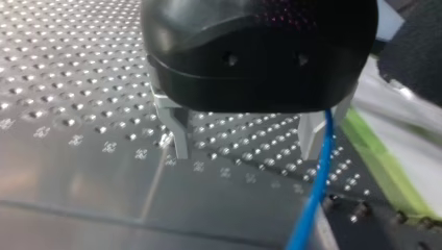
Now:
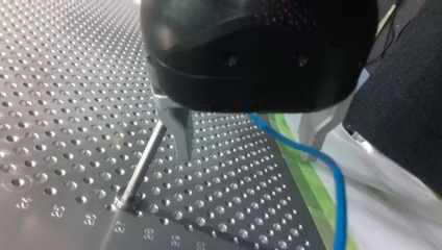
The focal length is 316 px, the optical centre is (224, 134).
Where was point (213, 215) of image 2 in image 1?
[258, 151]
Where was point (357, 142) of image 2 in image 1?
[395, 89]
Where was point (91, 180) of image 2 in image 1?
[137, 121]
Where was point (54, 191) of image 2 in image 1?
[104, 129]
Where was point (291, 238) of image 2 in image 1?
[340, 171]
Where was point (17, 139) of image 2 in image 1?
[61, 85]
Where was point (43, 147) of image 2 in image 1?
[87, 92]
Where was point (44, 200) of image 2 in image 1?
[95, 137]
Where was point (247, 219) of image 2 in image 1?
[293, 155]
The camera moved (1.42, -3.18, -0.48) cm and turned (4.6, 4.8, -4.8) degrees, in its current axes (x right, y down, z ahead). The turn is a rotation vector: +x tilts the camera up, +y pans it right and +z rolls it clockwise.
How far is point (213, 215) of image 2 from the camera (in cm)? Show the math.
Match in image 1: (258, 151)
Lens distortion: small
Corrected for the turn = (258, 151) rotated by (-4.6, -4.8, 4.8) degrees = (229, 178)
Disparity in y = 178 - 215 = -37 px
Pixels from centre = 178 - 134 = 44 px
Depth = (focal length · move down - pixels from centre · move ahead) / disparity = (316 · (-3.18) - 44 · (-0.48)) / (-37) = (-1004.88 - (-21.12)) / (-37) = -983.76 / (-37) = 26.6 cm
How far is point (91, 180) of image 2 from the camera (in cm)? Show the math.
Match in image 1: (137, 121)
Lens distortion: small
Corrected for the turn = (137, 121) rotated by (-4.6, -4.8, 4.8) degrees = (108, 138)
Disparity in y = 138 - 180 = -42 px
Pixels from centre = 138 - 134 = 4 px
Depth = (focal length · move down - pixels from centre · move ahead) / disparity = (316 · (-3.18) - 4 · (-0.48)) / (-42) = (-1004.88 - (-1.92)) / (-42) = -1002.96 / (-42) = 23.9 cm
